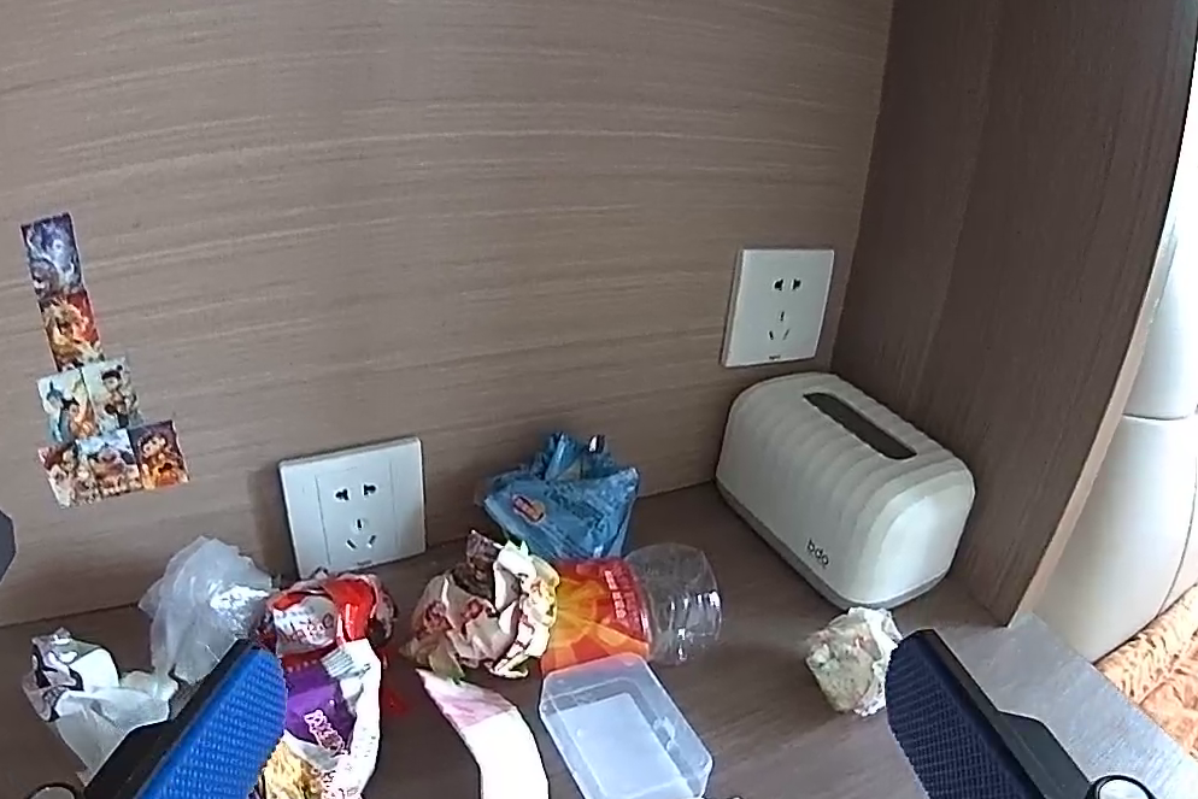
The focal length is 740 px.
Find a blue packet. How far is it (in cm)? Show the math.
Location: (563, 497)
Edges: (487, 482), (631, 508)
Apparent size = √((631 − 487)² + (508 − 482)²) = 146 px
Real size ≈ 8.7 cm
Depth = focal length × real size ÷ apparent size = 740 × 8.7 ÷ 146 = 44.1 cm
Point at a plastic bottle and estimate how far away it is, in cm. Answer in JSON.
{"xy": [641, 605], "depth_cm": 38.3}
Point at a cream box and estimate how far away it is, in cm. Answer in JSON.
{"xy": [846, 485], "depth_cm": 42.4}
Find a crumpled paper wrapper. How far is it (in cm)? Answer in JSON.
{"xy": [485, 605], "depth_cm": 34.6}
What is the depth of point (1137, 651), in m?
0.644
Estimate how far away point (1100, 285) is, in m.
0.338
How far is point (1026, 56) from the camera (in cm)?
34.1
